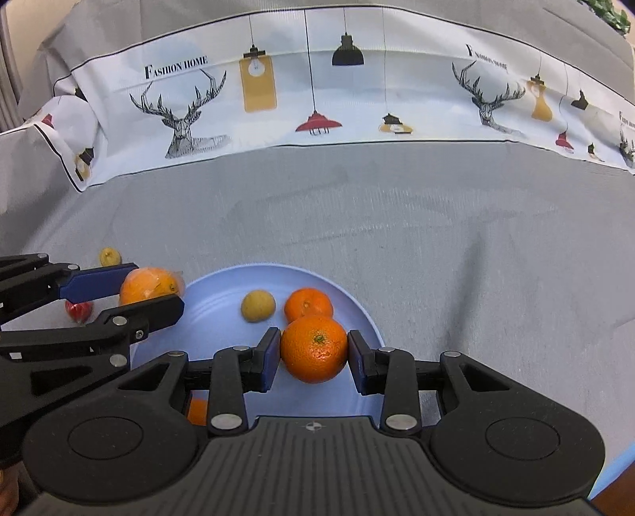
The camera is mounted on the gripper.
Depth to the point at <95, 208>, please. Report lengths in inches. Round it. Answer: The depth is 15 inches.
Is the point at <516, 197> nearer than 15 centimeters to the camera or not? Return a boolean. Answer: false
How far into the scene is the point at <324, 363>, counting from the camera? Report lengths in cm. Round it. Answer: Somewhere near 13 centimeters.
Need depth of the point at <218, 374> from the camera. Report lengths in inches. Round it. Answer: Somewhere near 3 inches.
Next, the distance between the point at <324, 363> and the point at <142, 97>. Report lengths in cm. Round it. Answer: About 58 centimeters apart.
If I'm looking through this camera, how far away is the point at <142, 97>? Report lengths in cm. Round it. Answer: The point at <142, 97> sits about 44 centimeters away.
